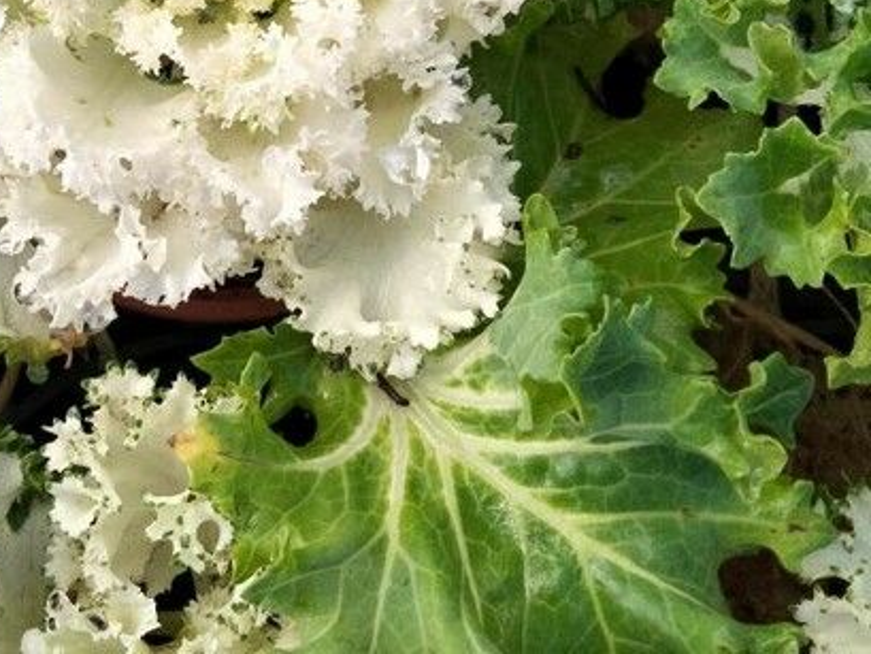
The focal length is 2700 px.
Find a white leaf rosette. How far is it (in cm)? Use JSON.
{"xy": [224, 1], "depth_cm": 63.1}
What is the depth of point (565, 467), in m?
0.622
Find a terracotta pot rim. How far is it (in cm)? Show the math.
Location: (209, 305)
Edges: (118, 307), (284, 305)
Apparent span = √((284 - 118)² + (307 - 305)²) = 166 px
True span ≈ 4.3 cm
Distance from the camera = focal length · true span / apparent span = 2700 · 4.3 / 166 = 69.9 cm
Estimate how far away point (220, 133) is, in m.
0.623
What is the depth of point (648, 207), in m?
0.682
